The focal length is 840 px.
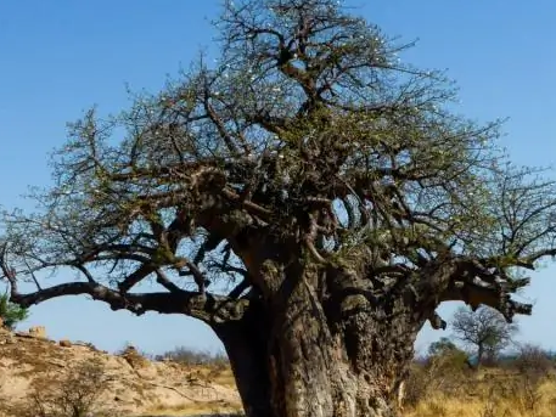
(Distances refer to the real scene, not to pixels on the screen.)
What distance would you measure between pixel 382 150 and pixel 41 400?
11.0 m

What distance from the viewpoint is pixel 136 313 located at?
42.0 feet

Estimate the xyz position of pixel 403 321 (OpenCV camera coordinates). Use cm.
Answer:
(201, 181, 1352)

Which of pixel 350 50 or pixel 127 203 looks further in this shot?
pixel 350 50

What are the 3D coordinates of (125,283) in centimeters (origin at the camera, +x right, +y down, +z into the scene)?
(-231, 115, 1286)

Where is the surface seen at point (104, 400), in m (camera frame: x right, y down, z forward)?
(-4.20, 4.64, 20.49)

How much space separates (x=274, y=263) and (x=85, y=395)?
7.76 meters

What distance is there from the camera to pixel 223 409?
2052 cm

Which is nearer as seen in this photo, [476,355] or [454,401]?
[454,401]

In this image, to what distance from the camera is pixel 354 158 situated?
12320 millimetres

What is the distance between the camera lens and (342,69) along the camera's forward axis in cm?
1343

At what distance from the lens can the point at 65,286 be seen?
41.3 feet

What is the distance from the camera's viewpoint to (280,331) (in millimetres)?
12548

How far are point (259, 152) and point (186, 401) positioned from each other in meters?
11.6

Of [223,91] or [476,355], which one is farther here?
[476,355]

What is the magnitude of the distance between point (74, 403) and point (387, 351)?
26.2 feet

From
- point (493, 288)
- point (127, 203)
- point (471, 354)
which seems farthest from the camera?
point (471, 354)

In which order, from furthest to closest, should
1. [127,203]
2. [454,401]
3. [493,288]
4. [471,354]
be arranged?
[471,354] → [454,401] → [493,288] → [127,203]

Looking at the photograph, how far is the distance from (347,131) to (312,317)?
2859 mm

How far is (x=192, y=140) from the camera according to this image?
40.6 ft

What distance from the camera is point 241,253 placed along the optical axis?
1338 cm

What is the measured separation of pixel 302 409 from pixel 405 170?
12.5ft

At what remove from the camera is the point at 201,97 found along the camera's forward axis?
12552 millimetres
